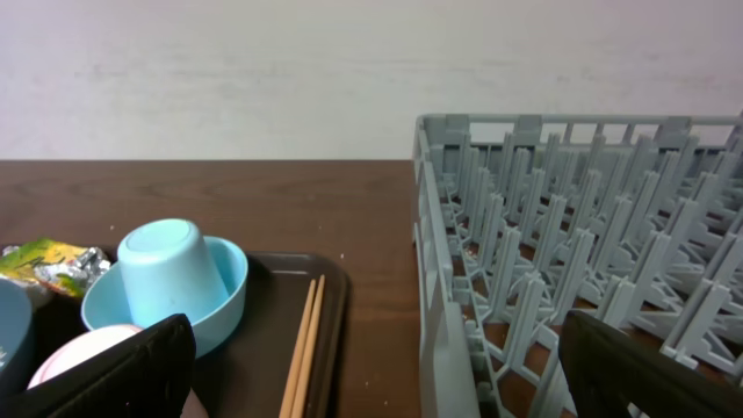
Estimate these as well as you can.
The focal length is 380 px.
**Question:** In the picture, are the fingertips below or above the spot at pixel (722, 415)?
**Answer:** Above

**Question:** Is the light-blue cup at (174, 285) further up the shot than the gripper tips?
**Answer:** Yes

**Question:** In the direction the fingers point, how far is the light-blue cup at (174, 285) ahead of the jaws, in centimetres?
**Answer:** ~14.6 cm

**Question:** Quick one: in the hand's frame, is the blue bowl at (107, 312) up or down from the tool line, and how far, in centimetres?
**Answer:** Down: 11.9 cm

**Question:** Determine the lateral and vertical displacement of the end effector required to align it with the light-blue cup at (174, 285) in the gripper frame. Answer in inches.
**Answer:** Left: 5.4 in, down: 3.5 in

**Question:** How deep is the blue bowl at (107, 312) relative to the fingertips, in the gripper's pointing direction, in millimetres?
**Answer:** ~151 mm

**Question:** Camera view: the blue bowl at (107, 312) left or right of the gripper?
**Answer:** Left

